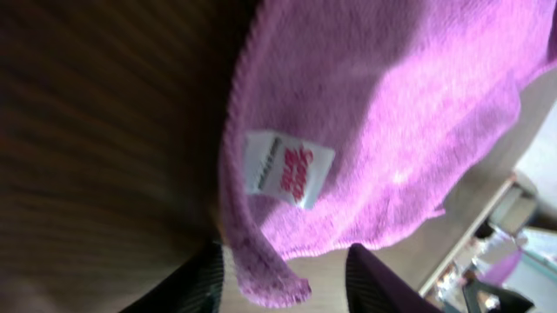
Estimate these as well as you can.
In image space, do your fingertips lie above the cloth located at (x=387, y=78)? No.
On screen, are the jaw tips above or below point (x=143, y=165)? Below.
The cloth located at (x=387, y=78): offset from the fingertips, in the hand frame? Right by 0.039 meters, then up by 0.053 meters, then forward by 0.031 meters.
